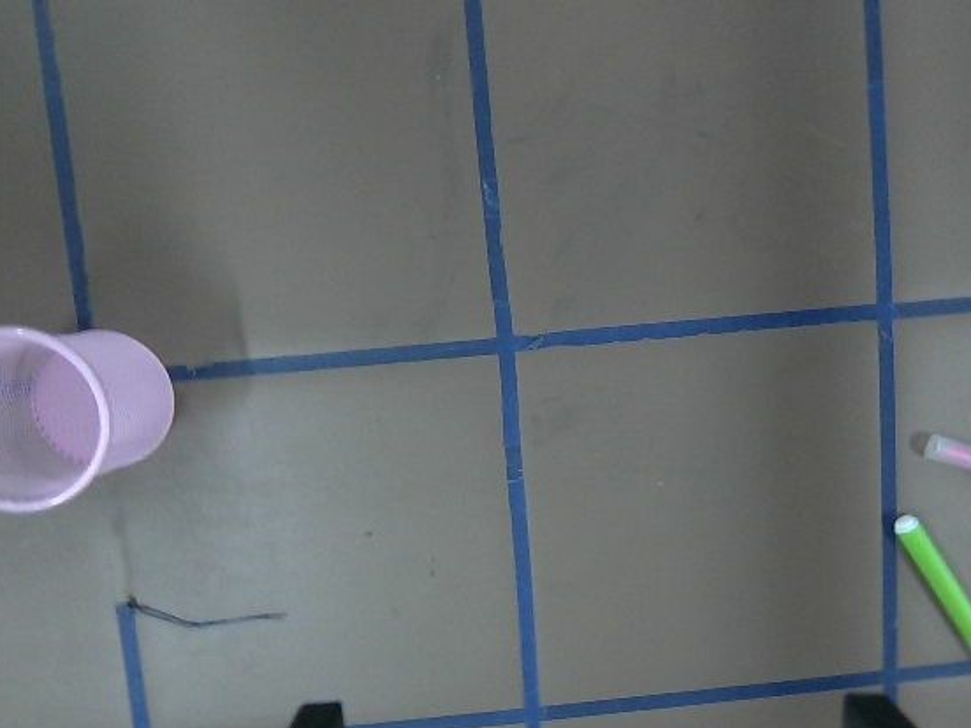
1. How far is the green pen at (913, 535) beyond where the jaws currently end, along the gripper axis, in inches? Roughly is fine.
14
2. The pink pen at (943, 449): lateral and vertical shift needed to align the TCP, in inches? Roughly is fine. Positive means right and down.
[10, 0]
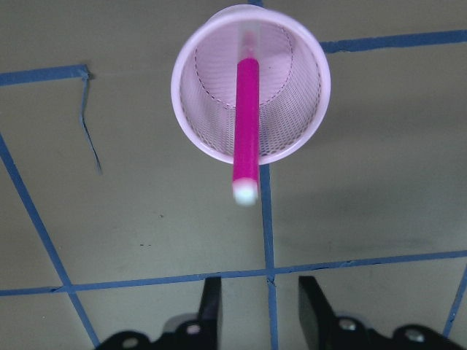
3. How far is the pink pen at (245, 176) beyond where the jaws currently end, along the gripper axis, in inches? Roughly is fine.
1
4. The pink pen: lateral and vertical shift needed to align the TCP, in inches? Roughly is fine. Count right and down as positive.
[0, -2]
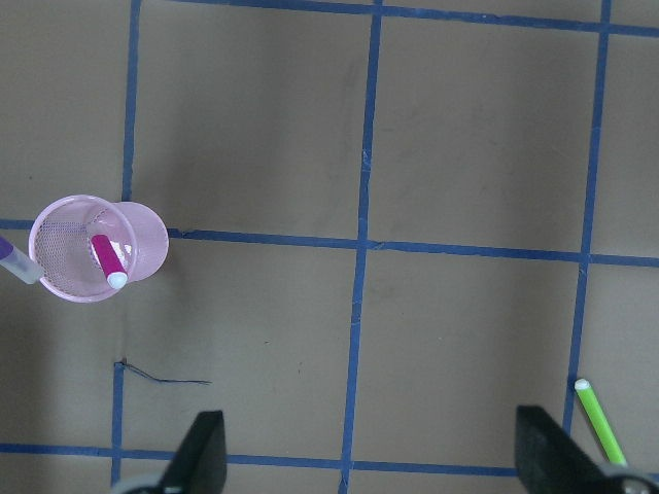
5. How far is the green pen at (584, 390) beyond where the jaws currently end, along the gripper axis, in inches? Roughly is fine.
13
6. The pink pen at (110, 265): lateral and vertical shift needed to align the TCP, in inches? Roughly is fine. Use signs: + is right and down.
[-8, -1]
